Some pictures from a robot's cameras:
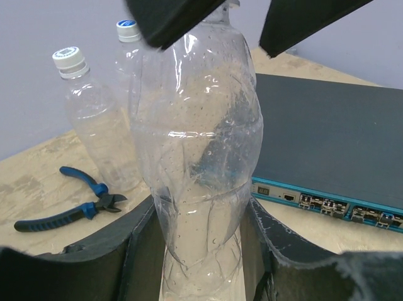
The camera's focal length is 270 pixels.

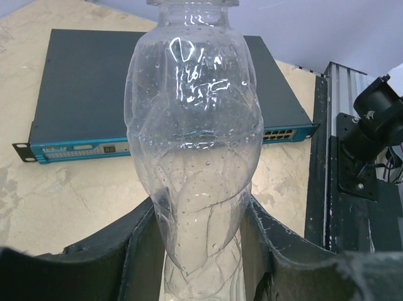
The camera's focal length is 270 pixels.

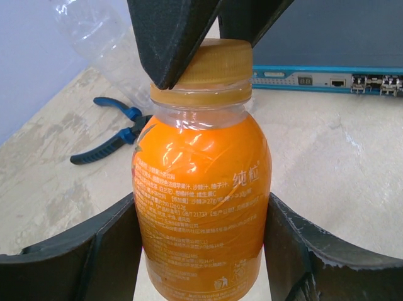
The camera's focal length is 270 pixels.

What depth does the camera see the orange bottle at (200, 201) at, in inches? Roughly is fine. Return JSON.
{"value_in": 4}
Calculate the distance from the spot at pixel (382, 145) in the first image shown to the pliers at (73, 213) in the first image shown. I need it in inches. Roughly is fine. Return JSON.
{"value_in": 18}
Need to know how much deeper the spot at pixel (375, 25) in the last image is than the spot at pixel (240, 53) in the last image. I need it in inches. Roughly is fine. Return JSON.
{"value_in": 7}
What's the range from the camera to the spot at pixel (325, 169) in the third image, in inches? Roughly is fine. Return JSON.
{"value_in": 11}
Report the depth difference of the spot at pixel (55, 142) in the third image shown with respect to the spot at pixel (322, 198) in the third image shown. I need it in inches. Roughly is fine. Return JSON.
{"value_in": 8}
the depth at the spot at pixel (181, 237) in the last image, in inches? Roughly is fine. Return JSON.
{"value_in": 4}
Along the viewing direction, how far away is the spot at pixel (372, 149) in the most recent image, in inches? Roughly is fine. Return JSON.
{"value_in": 10}
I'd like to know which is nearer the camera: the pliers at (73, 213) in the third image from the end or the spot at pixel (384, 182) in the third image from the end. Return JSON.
{"value": "spot at pixel (384, 182) in the third image from the end"}
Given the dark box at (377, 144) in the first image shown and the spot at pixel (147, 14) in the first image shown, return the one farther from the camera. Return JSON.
{"value": "dark box at (377, 144) in the first image shown"}
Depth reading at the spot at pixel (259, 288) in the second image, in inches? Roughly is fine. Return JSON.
{"value_in": 3}
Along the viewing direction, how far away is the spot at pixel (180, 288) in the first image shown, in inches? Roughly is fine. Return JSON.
{"value_in": 5}
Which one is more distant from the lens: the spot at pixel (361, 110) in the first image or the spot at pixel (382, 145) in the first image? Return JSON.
{"value": "spot at pixel (361, 110) in the first image"}
